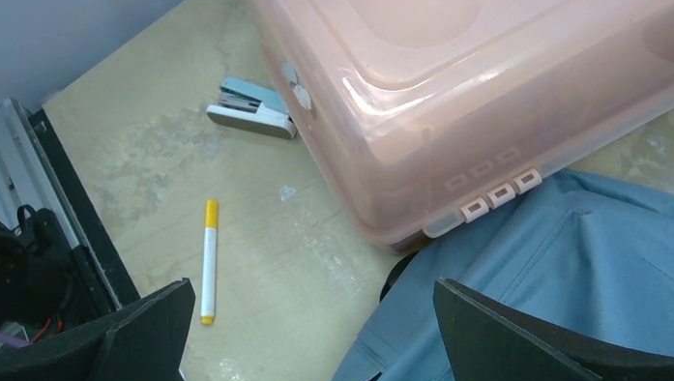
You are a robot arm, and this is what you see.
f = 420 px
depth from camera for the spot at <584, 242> 25.1 centimeters
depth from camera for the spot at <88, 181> 47.9 centimeters
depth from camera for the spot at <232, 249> 41.5 centimeters
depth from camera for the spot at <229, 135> 46.7 centimeters
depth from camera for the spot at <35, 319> 37.8 centimeters
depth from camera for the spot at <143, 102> 50.8 centimeters
